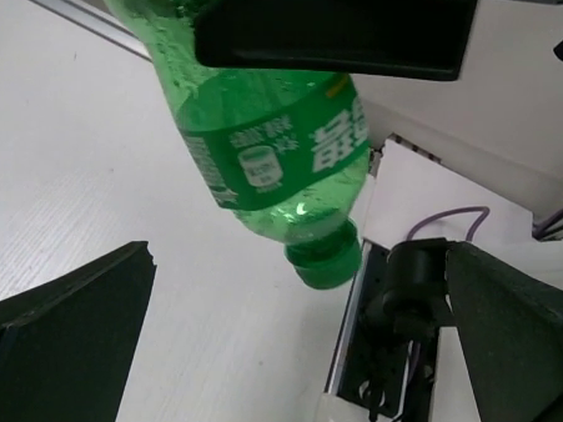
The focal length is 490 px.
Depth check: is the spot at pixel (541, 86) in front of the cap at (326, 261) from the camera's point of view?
no
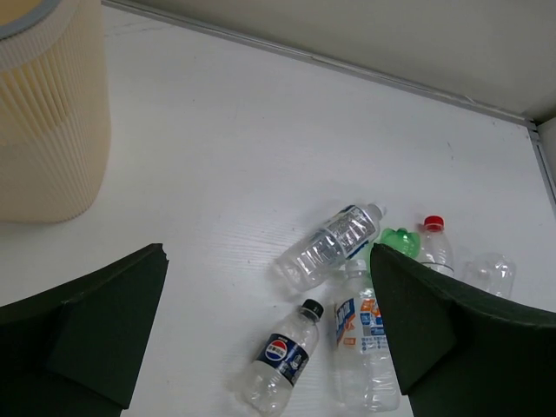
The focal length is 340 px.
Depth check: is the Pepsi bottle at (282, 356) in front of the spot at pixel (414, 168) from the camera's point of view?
yes
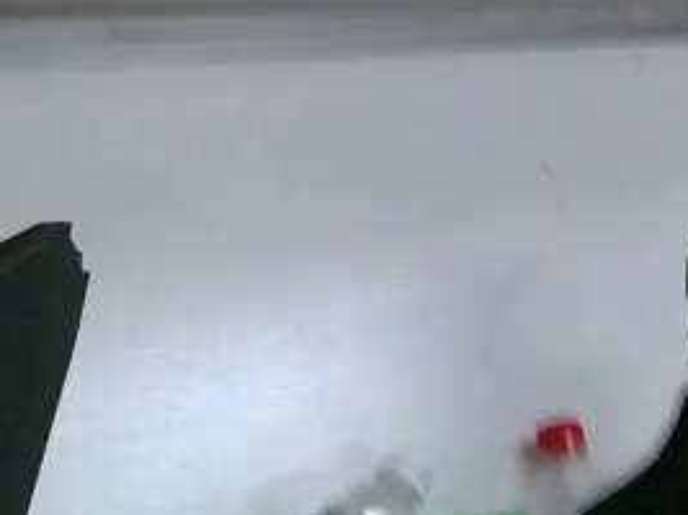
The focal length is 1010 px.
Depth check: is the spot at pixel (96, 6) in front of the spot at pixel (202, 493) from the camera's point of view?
no
